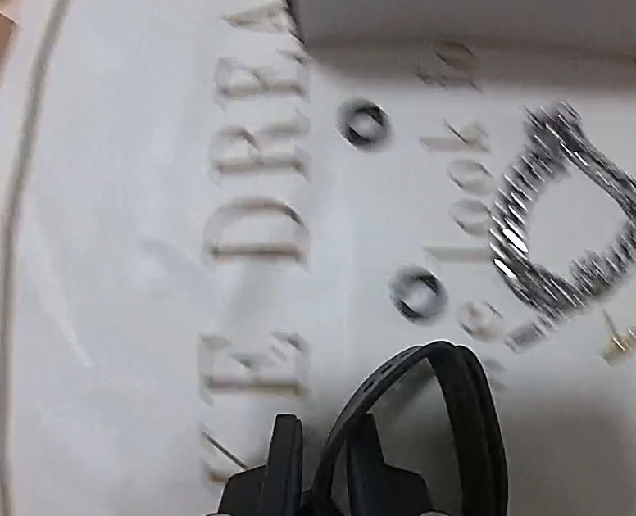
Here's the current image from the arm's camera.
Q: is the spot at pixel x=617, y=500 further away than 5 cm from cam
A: Yes.
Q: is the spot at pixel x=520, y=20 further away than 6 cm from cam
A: Yes.
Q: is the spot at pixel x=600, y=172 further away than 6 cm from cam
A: Yes.
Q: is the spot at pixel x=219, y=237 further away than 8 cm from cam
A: Yes.
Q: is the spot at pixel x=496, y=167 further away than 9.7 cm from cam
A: Yes.
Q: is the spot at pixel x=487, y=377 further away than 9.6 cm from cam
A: Yes.
